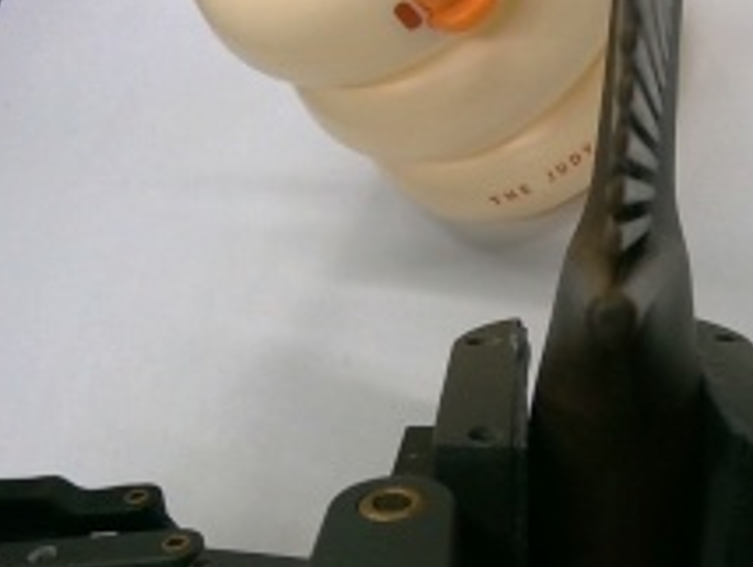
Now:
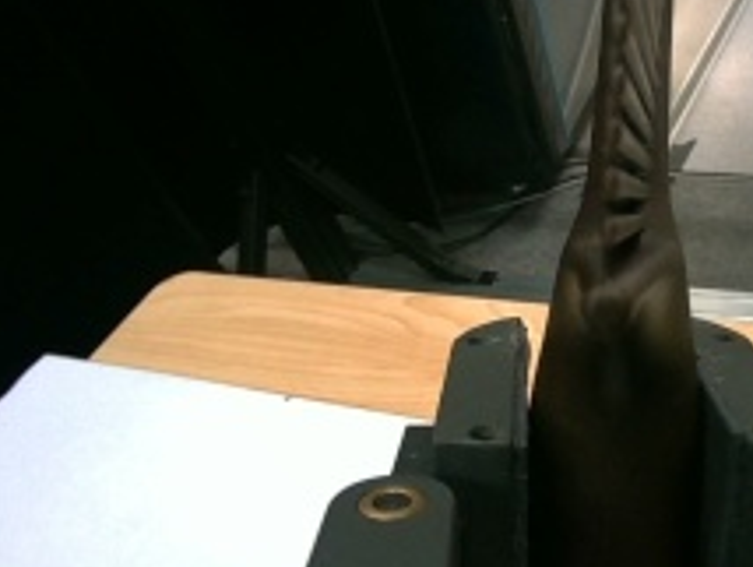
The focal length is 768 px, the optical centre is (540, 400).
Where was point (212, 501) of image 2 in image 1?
out of view
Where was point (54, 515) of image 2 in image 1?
[67, 44]
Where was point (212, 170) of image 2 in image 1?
out of view
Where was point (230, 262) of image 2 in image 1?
out of view
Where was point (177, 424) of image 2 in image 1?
out of view
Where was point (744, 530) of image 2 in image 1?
on the gripper
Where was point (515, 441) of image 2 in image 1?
on the gripper
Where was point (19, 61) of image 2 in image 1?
out of view
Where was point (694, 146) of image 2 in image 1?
out of view
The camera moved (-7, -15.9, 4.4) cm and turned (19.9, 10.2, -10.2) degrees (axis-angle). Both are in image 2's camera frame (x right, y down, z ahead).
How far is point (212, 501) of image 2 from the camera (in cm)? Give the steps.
In image 1: out of view, so can't triangulate
Depth by eye ~ 36.1 cm
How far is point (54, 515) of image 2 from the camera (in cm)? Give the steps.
In image 1: (67, 44)
Lens distortion: small
With the camera's turn undone = (67, 44) rotated by (-19.9, -10.2, 10.2) degrees = (-23, 221)
Shift in y = 221 - 515 = -294 px
Pixels from centre = 221 - 400 = -179 px
Depth = (focal length * move down - pixels from centre * move ahead) / shift = (768 * (-15.9) - (-179) * 4.4) / (-294) = (-12211.2 - (-787.6)) / (-294) = -11423.6 / (-294) = 38.9 cm
